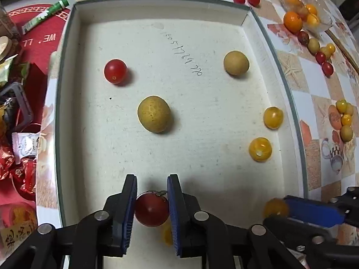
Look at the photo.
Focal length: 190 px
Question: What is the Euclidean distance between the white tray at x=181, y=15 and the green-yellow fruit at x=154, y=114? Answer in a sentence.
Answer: From the white tray at x=181, y=15 to the green-yellow fruit at x=154, y=114 it is 0.14 m.

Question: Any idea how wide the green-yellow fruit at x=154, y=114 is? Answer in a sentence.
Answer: A gripper closing on the green-yellow fruit at x=154, y=114 needs an opening of about 0.03 m.

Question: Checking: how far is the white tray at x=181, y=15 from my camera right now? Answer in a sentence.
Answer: The white tray at x=181, y=15 is at a depth of 0.19 m.

